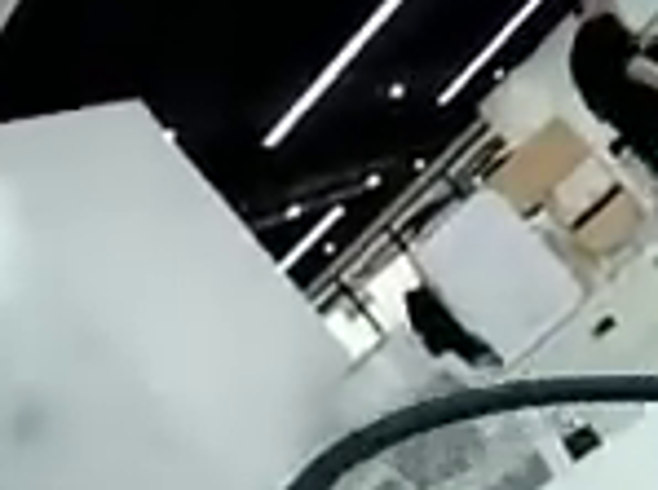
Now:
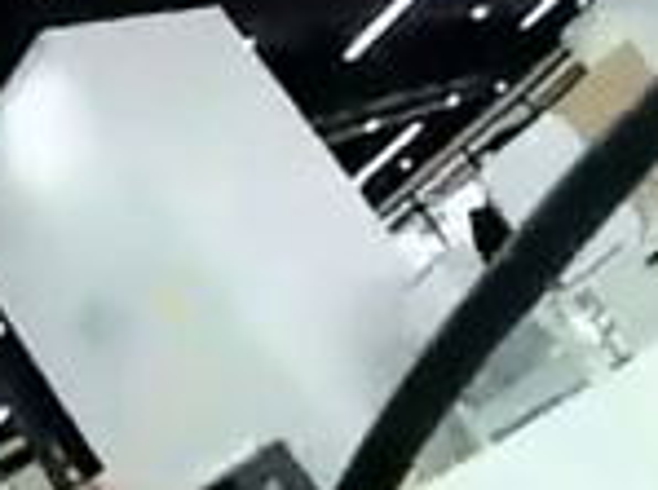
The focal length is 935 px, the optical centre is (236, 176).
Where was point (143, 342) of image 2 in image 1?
[81, 441]
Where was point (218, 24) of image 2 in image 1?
[138, 116]
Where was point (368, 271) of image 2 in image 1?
[302, 358]
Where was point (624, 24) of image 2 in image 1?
[542, 95]
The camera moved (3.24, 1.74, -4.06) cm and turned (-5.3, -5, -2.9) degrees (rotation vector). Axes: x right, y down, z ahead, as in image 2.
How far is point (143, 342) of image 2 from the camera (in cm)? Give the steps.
In image 1: (81, 441)
Lens distortion: too large to triangulate
Estimated depth ≈ 328.9 cm
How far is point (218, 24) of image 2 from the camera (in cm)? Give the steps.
In image 1: (138, 116)
Lens distortion: small
Corrected for the turn = (138, 116) rotated by (5.3, 5, 2.9) degrees = (225, 26)
Disparity in x = 225 - 218 = 7 px, too small to triangulate
Estimated depth ≈ 403.3 cm
